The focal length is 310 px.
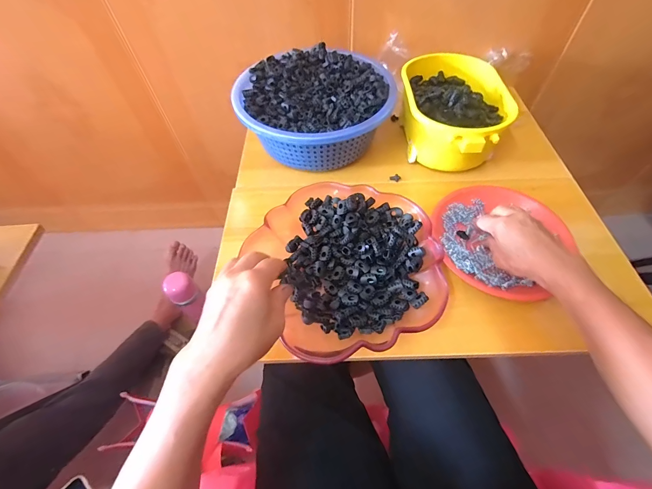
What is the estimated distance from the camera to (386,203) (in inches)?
17.38

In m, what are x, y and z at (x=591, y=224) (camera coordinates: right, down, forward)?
(0.416, -0.031, 0.471)

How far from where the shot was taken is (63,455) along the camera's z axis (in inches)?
23.45

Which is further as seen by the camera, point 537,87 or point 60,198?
point 60,198

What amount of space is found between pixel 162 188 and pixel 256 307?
0.861 m

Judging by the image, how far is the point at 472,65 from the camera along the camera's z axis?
1.833ft

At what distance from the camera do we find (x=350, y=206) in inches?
17.13

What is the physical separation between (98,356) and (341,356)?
1.114m

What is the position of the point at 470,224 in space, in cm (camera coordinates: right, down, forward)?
(22.1, -3.0, 46.3)

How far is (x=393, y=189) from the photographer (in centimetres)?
57.7

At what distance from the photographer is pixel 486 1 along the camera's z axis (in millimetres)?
700

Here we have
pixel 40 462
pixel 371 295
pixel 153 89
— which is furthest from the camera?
pixel 153 89

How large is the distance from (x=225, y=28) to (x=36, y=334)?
103.1 cm

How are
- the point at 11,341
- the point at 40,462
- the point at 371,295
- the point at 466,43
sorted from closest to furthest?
1. the point at 371,295
2. the point at 40,462
3. the point at 466,43
4. the point at 11,341

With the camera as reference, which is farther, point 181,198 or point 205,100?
point 181,198

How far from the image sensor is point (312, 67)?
1.834ft

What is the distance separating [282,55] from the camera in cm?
58.9

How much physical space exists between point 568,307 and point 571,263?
48 mm

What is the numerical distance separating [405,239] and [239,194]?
0.948ft

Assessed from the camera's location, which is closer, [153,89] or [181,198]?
[153,89]

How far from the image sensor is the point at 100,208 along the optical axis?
3.286 feet

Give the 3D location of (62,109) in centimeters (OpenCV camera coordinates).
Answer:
(-62.9, -32.4, 74.6)

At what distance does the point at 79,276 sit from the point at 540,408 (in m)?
1.391
